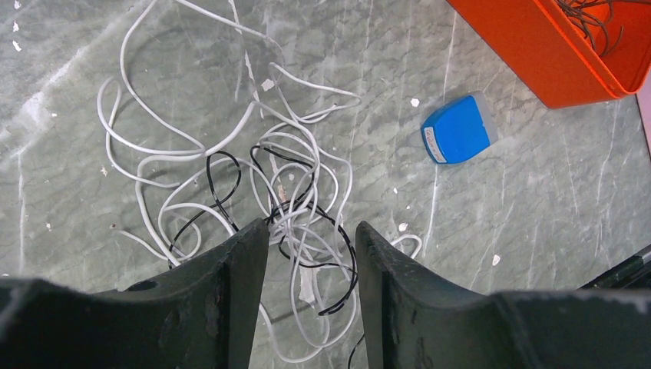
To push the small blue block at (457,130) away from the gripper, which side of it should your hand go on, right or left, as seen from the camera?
left
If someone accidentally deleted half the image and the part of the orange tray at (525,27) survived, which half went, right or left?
left
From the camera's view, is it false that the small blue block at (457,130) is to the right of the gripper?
no
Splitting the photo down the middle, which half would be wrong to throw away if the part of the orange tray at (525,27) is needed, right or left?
right
